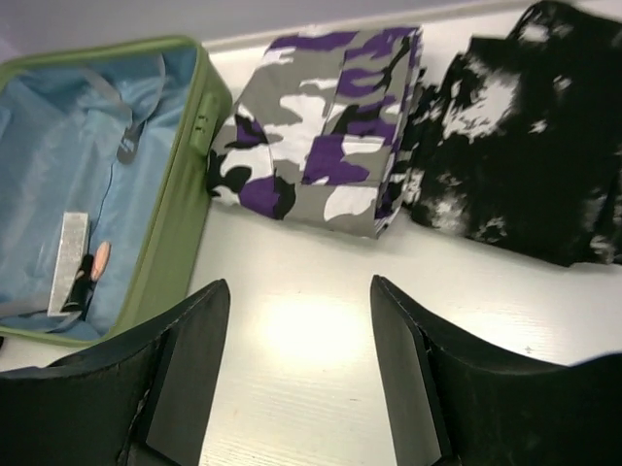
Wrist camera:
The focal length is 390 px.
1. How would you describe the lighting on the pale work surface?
Bright, with soft glare.
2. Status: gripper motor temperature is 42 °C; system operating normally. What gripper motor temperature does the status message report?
42 °C
3. Could you check if the point at x=532, y=54 is closer to the camera than 34 inches?
yes
4. Which one's nearer, the point at x=101, y=279 or the point at x=367, y=276?
the point at x=367, y=276
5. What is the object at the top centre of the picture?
It is a folded piece of camouflage-patterned fabric.
6. So how far away from us is the point at x=578, y=333 in this picture in inches?
14.7 inches
7. Tell me if the point at x=109, y=452 is farther away than the silver bar at pixel x=71, y=261.
no
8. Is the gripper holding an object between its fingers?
No, it is not.
